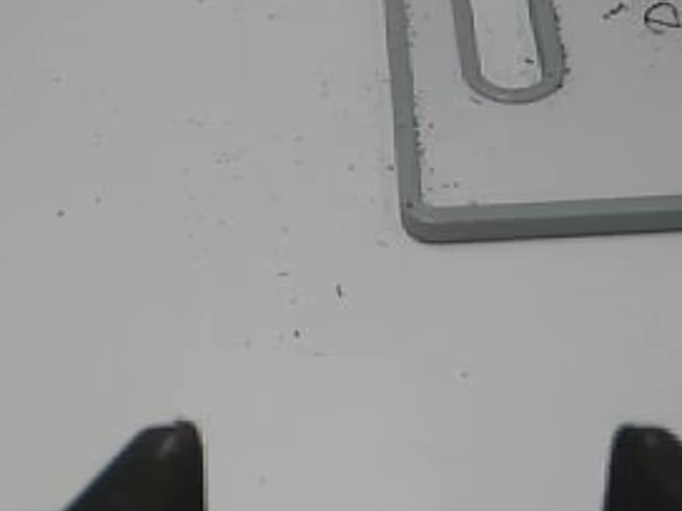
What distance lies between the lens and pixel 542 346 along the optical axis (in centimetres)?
40.4

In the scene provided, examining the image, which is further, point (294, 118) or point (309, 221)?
point (294, 118)

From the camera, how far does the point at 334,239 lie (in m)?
0.43

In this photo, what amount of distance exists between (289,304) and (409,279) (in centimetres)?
4.2

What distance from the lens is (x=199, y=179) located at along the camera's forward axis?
1.488 ft

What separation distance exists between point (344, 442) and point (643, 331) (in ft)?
0.35

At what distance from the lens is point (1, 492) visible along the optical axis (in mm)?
382

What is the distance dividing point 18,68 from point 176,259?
12.0cm

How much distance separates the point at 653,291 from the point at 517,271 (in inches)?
1.81

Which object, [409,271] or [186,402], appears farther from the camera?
[409,271]

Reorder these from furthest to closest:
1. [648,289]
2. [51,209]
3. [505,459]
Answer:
[51,209] > [648,289] > [505,459]

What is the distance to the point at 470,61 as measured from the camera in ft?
1.57

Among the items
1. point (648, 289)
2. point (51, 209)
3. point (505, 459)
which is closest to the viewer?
point (505, 459)

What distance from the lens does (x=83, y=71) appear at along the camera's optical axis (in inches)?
19.31

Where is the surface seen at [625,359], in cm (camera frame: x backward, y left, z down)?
(-39.9, -9.2, 3.4)

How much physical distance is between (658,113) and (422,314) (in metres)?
0.12

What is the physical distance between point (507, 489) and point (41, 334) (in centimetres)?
16.2

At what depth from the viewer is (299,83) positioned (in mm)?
480

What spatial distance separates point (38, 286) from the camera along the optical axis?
0.43 meters

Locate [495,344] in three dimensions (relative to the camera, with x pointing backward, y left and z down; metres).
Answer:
(-0.405, -0.051, 0.029)

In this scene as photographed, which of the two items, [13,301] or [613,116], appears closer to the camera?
[13,301]

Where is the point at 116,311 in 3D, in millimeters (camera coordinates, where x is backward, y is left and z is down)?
(-419, 76, 19)

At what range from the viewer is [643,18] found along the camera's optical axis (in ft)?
1.60
